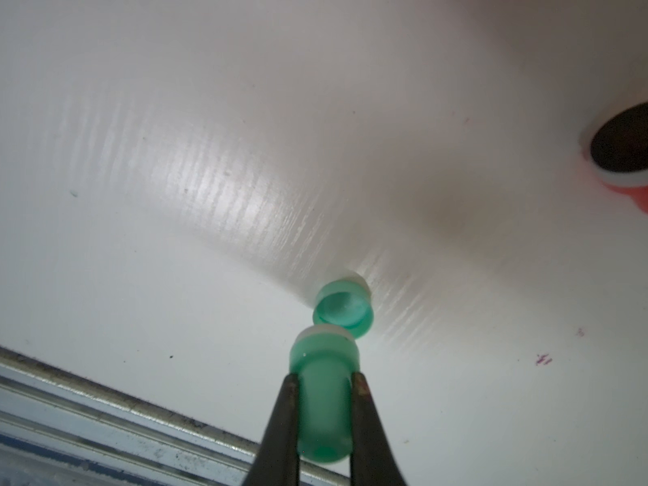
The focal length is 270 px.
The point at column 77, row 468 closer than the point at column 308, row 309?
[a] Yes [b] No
b
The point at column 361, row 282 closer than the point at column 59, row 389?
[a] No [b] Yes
b
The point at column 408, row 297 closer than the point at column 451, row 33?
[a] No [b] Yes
a
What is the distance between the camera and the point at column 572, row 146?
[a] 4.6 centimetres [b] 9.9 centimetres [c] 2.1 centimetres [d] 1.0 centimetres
b
